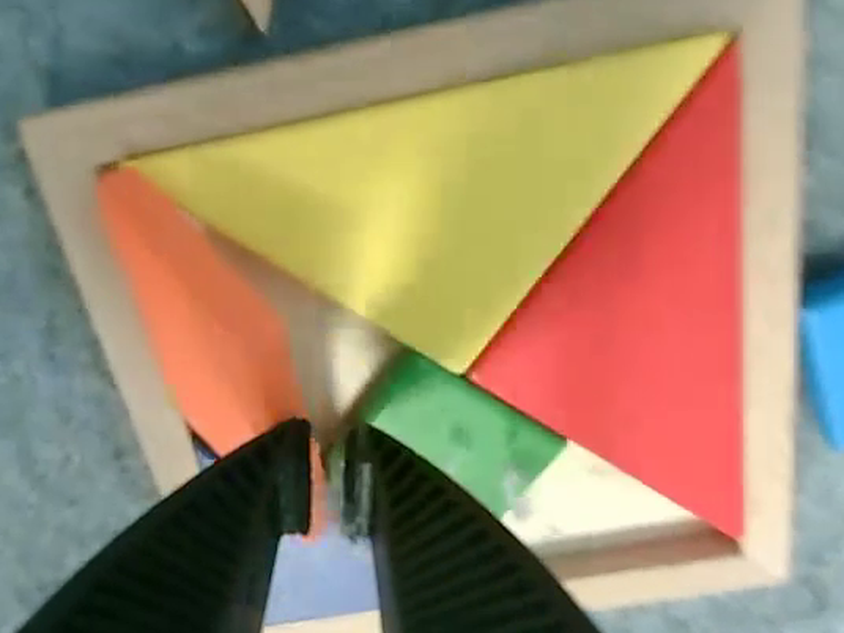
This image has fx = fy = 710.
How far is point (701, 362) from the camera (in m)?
0.13
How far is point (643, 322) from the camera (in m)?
0.12
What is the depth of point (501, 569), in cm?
9.1
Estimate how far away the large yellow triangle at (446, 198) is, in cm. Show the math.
Physical size ≈ 4.5 cm
Edges: (424, 95), (480, 354)
Apparent size = √((480 - 424)² + (354 - 95)²) = 265 px
Depth = focal length × physical size / apparent size = 710 × 4.5 / 265 = 12.1 cm
